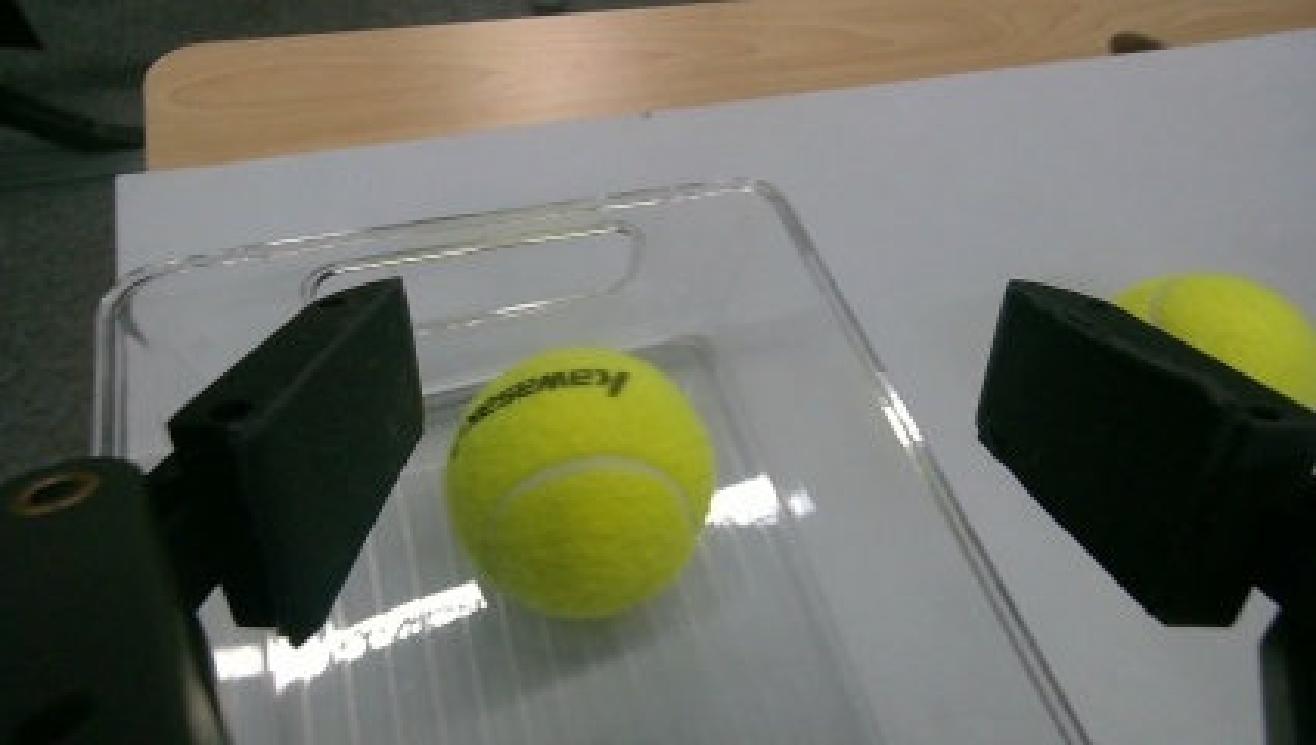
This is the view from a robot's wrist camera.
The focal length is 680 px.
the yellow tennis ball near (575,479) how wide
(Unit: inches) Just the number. 2.4
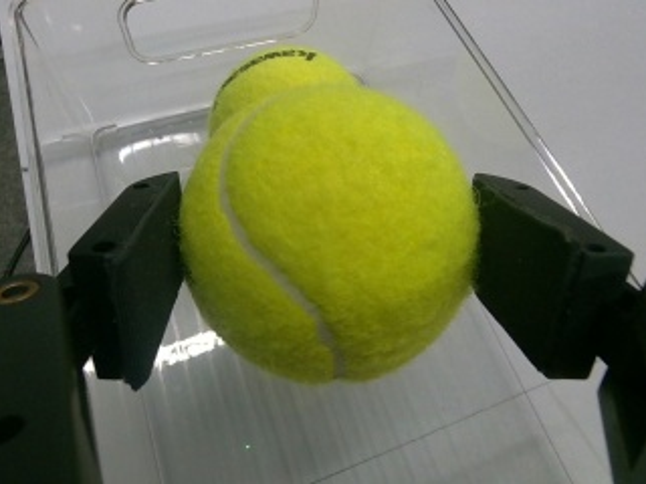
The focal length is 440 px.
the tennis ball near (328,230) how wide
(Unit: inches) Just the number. 2.6
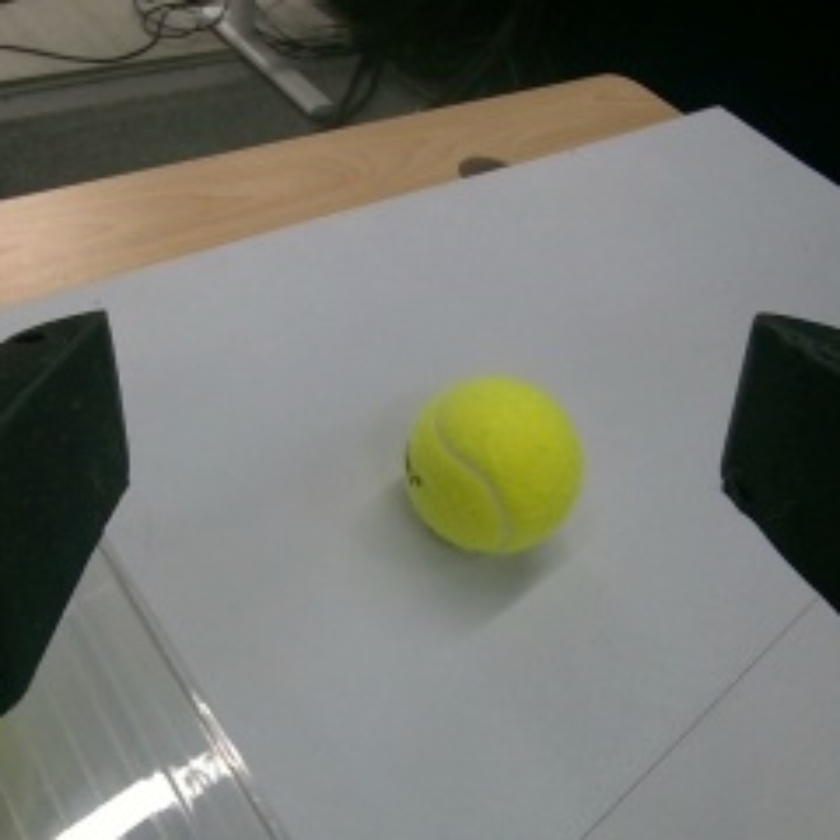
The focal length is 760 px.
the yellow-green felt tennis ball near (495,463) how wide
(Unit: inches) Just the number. 2.5
